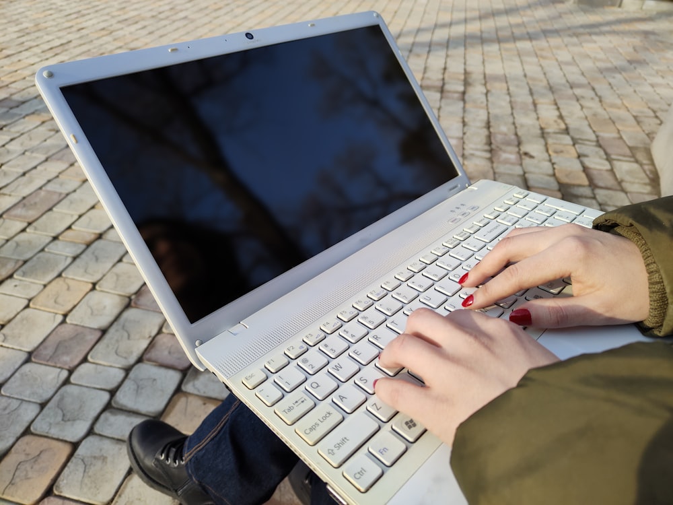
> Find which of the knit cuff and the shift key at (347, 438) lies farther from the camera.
the knit cuff
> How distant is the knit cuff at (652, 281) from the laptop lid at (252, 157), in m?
around 0.318 m
